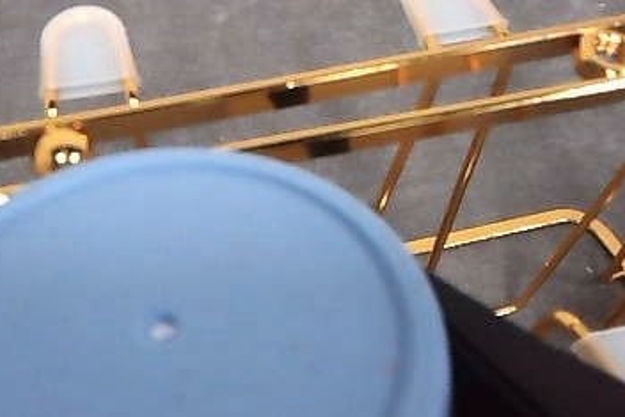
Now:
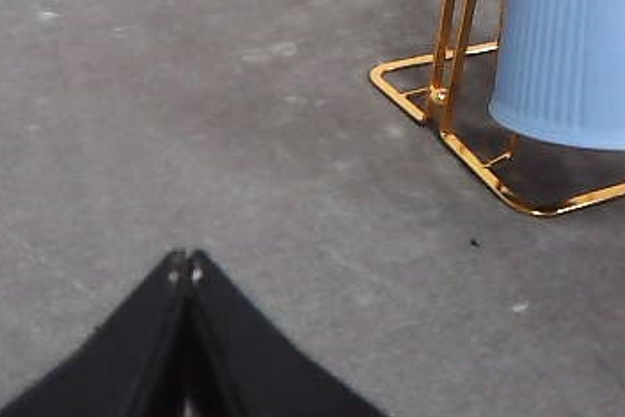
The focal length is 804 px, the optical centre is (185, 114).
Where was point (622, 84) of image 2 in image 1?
out of view
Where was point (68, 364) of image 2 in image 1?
on the gripper
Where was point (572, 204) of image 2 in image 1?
out of view
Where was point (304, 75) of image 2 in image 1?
out of view
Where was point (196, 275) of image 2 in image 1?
on the gripper
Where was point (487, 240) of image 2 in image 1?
out of view
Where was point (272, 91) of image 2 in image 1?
out of view
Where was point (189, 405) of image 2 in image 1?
on the gripper
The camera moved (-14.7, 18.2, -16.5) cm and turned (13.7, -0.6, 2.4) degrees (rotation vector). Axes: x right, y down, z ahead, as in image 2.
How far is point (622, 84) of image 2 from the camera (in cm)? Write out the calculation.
Match in image 1: out of view, so can't triangulate
Estimated depth ≈ 26.4 cm
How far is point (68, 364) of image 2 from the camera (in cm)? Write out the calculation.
Match in image 1: it moves with the camera, so can't triangulate
Estimated depth ≈ 9.2 cm
